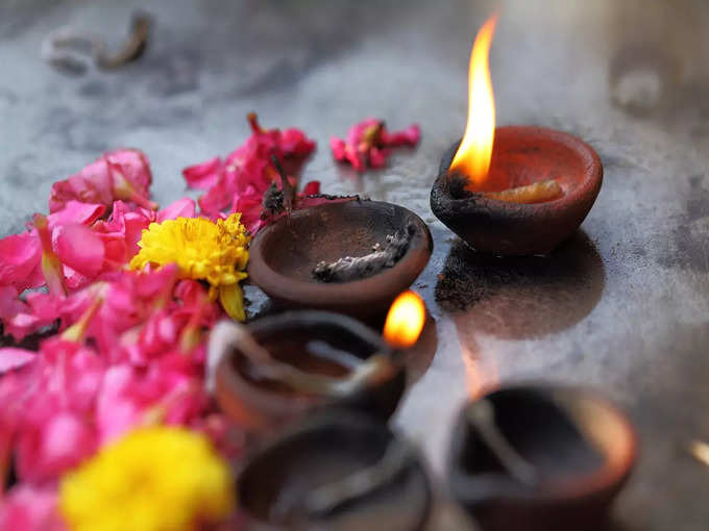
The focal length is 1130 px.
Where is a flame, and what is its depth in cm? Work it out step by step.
Pixel: (478, 112)
Endpoints: (473, 185), (490, 17)
Size in the image = √((490 - 473)² + (185 - 17)²) = 169 px
Physical size ≈ 6.6 cm
Distance from the camera = focal length × physical size / size in the image = 1130 × 6.6 / 169 = 44.1 cm
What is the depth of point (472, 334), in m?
0.406
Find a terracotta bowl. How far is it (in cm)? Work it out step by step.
Pixel: (309, 356)
Endpoints: (217, 381), (402, 367)
Size in the image = √((402 - 217)² + (381 - 367)²) = 186 px
Physical size ≈ 5.9 cm
Distance from the camera = focal length × physical size / size in the image = 1130 × 5.9 / 186 = 35.8 cm
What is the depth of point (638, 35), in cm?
61.7
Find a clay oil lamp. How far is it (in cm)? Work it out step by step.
Pixel: (512, 176)
Endpoints: (477, 36), (547, 251)
Size in the image = √((547 - 477)² + (251 - 36)²) = 226 px
Physical size ≈ 8.7 cm
Distance from the camera = focal length × physical size / size in the image = 1130 × 8.7 / 226 = 43.5 cm
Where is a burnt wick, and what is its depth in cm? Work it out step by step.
Pixel: (309, 379)
Endpoints: (231, 344), (388, 377)
Size in the image = √((388 - 231)² + (377 - 344)²) = 160 px
Physical size ≈ 4.9 cm
Distance from the camera = focal length × physical size / size in the image = 1130 × 4.9 / 160 = 34.6 cm
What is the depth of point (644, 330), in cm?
40.2
